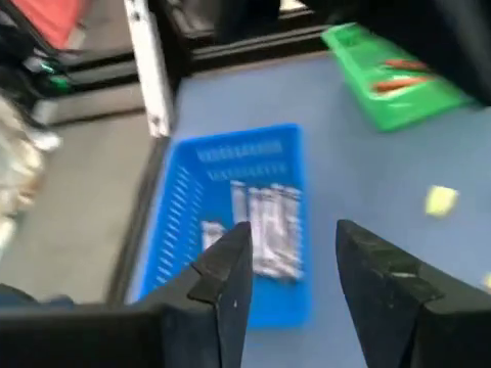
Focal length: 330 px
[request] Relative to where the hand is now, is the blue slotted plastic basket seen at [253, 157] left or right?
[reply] left
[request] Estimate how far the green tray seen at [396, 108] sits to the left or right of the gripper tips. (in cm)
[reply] right 10.3
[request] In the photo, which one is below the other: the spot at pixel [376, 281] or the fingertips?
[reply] the spot at pixel [376, 281]
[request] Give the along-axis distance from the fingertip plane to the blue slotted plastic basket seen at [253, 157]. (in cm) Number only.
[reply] 18.9
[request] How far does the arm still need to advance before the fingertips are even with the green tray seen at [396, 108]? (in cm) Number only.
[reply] 19.2
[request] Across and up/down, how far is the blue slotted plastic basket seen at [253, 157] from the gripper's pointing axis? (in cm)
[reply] left 2.0 and down 2.8
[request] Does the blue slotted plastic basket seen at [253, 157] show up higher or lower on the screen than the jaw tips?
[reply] higher
